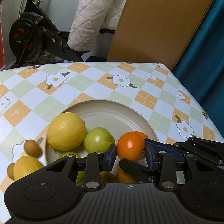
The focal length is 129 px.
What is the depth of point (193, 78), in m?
0.525
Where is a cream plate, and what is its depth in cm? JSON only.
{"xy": [115, 113], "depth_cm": 25.9}
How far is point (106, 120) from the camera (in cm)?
24.8
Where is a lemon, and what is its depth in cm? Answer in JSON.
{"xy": [66, 130], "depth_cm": 16.2}
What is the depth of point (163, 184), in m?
0.062
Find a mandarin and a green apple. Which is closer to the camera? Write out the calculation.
Mandarin: pixel (130, 145), depth ≈ 14.7 cm
Green apple: pixel (98, 140), depth ≈ 17.5 cm
Compare the depths: 14.7 < 17.5
Closer to the camera: mandarin
